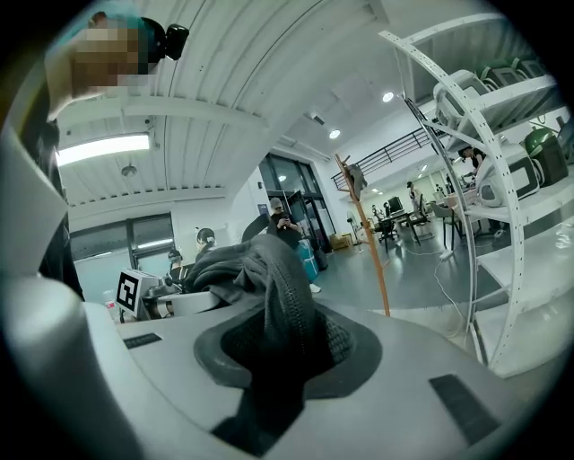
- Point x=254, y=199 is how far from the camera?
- 350.7 cm
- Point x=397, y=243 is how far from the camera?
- 303.2 cm
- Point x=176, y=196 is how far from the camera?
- 223.3 cm
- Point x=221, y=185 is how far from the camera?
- 284.3 cm
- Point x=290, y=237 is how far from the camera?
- 214.6 cm
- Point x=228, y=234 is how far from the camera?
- 244.1 cm
